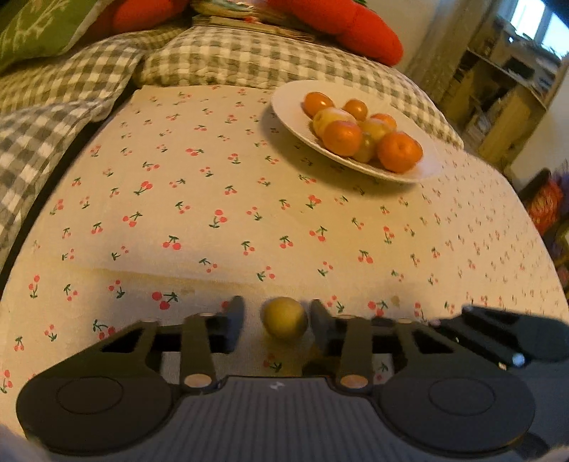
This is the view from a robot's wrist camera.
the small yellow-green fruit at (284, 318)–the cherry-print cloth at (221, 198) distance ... 4.6 in
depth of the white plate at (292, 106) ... 10.9 in
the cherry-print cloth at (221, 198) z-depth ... 8.6 in
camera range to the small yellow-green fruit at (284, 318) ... 5.9 in
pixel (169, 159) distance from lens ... 9.2 in
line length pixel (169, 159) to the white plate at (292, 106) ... 5.9 in
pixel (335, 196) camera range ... 9.7 in
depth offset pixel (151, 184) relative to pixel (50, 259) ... 2.4 in
